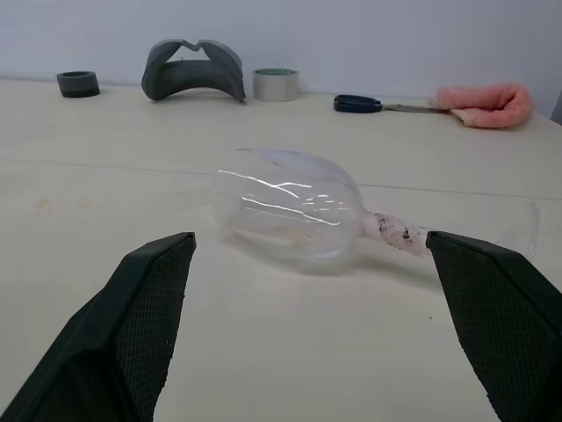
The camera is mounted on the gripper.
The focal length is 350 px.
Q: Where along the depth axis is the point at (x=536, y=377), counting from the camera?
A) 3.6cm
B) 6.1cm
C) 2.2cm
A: B
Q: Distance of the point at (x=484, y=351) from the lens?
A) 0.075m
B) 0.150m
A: A
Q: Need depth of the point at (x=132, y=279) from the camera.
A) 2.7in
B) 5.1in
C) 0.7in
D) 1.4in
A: A
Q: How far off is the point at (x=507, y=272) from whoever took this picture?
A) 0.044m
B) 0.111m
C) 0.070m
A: C
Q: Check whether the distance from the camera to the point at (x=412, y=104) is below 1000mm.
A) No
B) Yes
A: B
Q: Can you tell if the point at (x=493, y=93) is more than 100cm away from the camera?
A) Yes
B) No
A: B
